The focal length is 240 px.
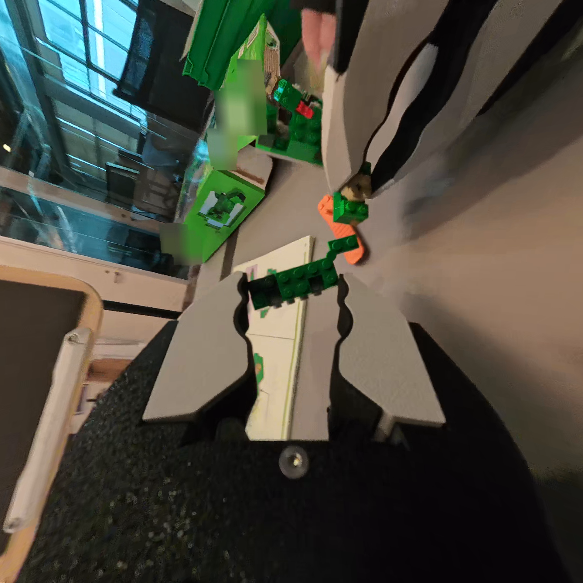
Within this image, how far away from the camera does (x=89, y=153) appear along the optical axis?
4.63 metres

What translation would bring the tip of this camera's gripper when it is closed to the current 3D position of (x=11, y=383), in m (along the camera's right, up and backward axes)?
(-0.318, -0.114, -0.133)

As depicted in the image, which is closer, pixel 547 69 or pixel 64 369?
pixel 547 69

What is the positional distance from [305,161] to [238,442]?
5.49 inches

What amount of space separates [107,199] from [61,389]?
17.149 ft

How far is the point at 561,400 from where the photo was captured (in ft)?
0.28

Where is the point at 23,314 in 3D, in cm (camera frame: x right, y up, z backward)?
(-32.0, -2.8, -29.2)

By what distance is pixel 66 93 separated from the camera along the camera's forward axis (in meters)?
4.01

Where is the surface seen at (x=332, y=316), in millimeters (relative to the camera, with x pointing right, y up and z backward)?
(31, -19, -187)

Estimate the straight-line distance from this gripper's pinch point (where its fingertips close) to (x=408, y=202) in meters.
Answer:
0.09

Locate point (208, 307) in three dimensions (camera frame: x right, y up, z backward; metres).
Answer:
(-0.034, -0.007, -0.099)

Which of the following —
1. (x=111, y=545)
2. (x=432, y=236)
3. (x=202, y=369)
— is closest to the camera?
(x=111, y=545)

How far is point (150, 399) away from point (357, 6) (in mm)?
130

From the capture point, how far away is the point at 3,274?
0.29 meters

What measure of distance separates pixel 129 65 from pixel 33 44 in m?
4.68

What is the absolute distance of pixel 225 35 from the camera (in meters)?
0.36

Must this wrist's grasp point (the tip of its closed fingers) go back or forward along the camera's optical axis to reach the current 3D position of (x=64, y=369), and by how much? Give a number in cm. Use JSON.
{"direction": "forward", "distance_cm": 14.1}

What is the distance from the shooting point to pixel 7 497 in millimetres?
262

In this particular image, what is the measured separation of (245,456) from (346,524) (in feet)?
0.07

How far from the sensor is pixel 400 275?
0.488ft

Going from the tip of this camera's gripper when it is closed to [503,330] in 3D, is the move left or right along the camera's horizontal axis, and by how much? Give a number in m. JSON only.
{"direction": "right", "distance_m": 0.090}

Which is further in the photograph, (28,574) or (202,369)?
(202,369)

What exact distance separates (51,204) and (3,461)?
413.9 cm

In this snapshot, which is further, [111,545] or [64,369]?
[64,369]

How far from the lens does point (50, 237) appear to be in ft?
10.12

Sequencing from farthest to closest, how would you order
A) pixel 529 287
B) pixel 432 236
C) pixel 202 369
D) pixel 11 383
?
pixel 11 383, pixel 432 236, pixel 529 287, pixel 202 369

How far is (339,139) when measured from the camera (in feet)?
0.36
